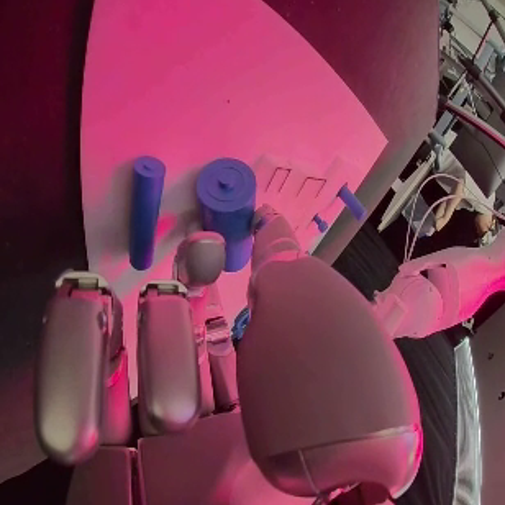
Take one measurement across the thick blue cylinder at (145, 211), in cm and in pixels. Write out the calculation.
Actual span ≈ 4.9 cm
Edge pixels: (142, 269), (149, 158)
Span in the image = √((149 - 142)² + (269 - 158)²) = 111 px
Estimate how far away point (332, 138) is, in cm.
18.3
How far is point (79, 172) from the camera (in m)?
0.072
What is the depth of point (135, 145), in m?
0.081
